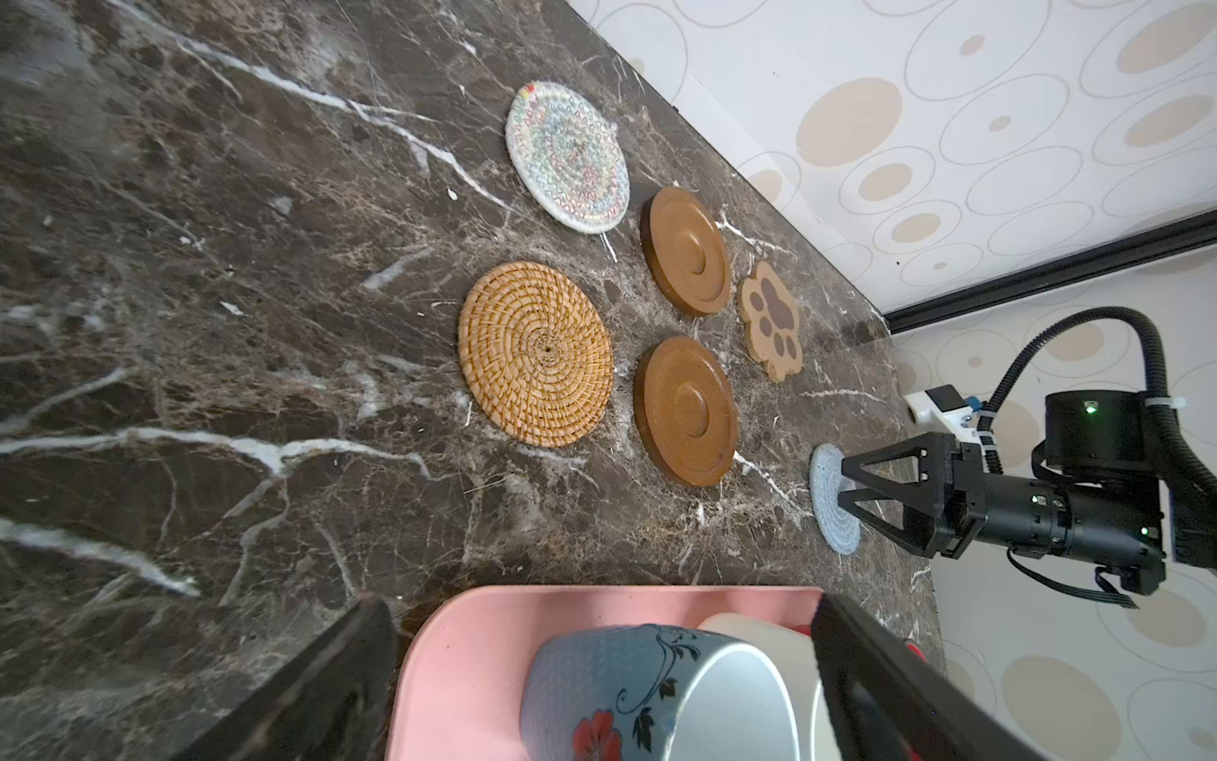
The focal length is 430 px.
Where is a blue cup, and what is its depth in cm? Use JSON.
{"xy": [656, 693], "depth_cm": 14.3}
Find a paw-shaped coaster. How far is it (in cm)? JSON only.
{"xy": [767, 302], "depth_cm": 45.1}
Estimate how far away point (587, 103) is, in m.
0.328
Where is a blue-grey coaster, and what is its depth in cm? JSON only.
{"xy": [826, 482], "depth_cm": 45.7}
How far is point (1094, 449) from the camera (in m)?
0.333
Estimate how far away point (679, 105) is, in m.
0.468
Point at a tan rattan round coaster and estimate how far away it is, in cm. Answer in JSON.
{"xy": [534, 344], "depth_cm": 25.4}
